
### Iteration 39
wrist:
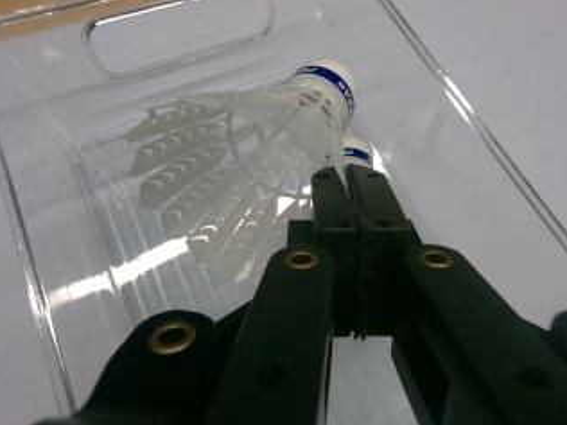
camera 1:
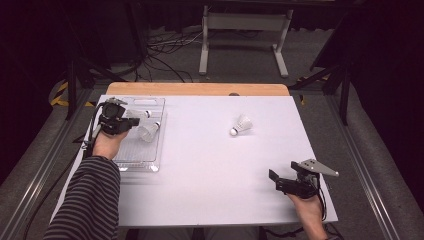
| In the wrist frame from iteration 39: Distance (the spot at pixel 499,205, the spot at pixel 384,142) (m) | 0.07 |
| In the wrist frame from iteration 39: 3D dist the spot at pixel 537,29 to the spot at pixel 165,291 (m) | 0.31 |

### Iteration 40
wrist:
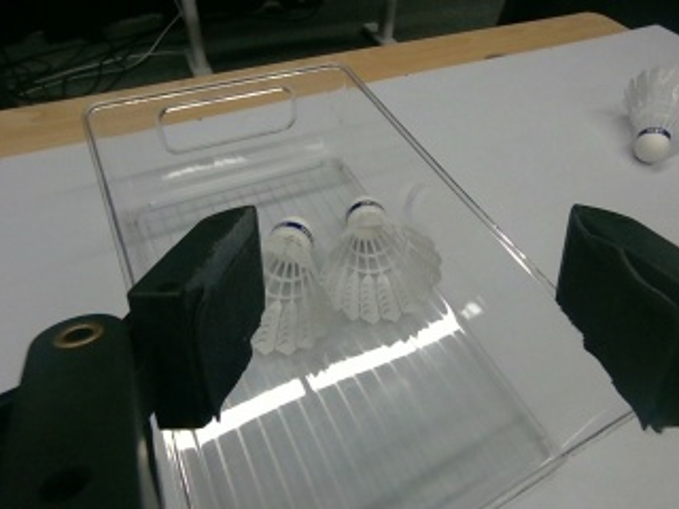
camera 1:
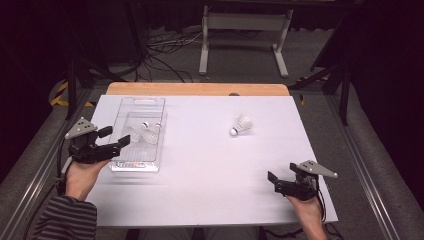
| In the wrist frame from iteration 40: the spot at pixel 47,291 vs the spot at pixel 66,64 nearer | spot at pixel 47,291 |
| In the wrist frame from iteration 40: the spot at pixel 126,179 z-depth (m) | 0.34 |
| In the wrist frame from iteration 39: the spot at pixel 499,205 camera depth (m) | 0.21 |
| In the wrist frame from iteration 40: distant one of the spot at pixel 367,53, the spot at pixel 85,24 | spot at pixel 85,24 |
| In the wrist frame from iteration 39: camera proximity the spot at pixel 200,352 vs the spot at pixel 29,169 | spot at pixel 200,352 |
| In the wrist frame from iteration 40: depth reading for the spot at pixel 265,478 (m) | 0.21 |
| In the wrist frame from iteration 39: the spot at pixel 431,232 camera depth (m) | 0.20 |
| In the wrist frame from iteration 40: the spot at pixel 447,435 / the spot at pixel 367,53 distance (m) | 0.43 |
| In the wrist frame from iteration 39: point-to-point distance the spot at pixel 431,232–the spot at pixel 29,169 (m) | 0.21 |
